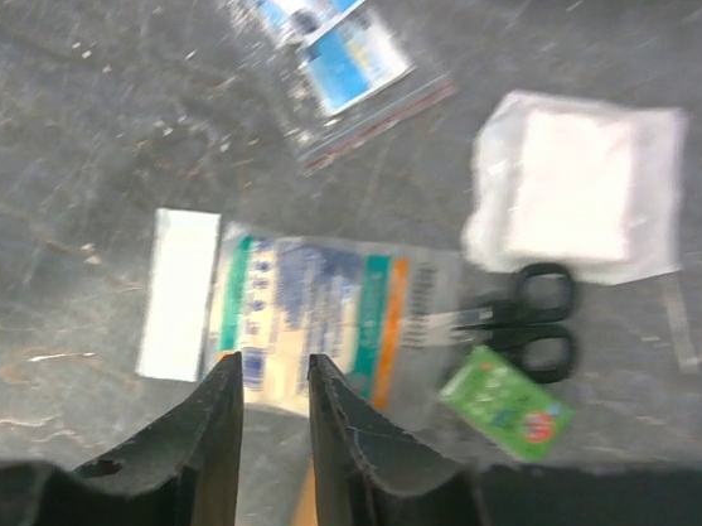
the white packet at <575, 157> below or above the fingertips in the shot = above
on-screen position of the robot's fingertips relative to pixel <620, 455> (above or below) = above
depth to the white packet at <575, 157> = 28 cm
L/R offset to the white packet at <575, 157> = 15 cm to the right
